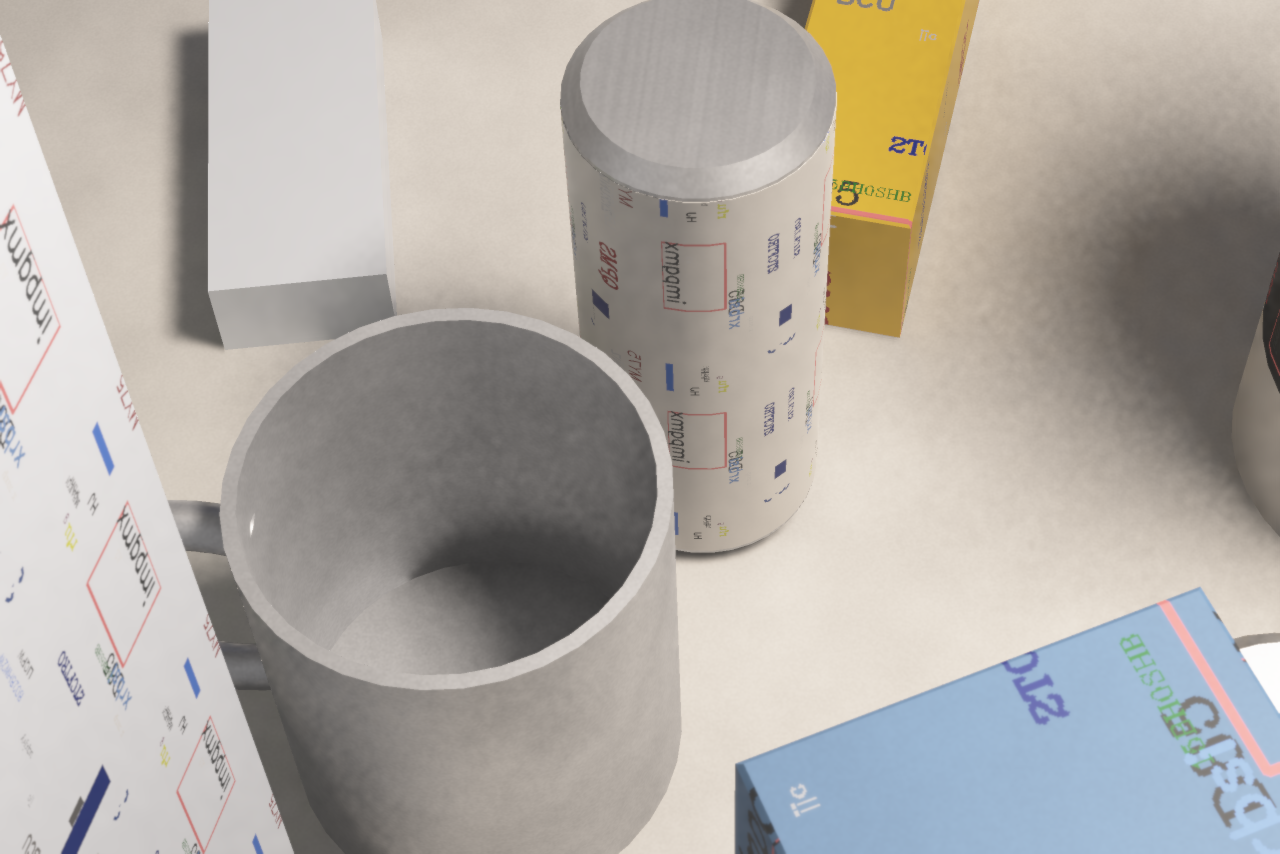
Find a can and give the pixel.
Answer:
(708, 244)

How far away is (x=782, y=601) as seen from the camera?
21.41 inches

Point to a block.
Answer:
(297, 171)

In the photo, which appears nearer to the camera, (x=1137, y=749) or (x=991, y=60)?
(x=1137, y=749)

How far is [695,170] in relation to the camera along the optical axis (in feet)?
1.451

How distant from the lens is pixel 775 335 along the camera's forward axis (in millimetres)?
486

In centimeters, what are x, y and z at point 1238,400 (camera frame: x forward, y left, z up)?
(56.1, -14.1, 0.6)

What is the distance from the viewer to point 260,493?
0.468m

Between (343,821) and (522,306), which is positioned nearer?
(343,821)

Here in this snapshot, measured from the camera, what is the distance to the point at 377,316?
1.916 ft

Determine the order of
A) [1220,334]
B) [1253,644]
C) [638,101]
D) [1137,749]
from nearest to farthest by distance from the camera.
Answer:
[1137,749], [1253,644], [638,101], [1220,334]

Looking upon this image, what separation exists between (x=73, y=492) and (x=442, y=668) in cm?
22.9

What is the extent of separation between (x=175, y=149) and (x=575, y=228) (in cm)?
18.7

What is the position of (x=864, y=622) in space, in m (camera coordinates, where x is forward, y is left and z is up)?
(0.540, -0.051, -0.044)

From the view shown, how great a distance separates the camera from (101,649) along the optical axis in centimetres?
33.0

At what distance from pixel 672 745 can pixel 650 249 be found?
4.51 inches

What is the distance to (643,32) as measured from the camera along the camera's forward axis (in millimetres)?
462

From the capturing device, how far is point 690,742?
524 mm

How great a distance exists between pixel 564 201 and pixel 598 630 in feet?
0.673
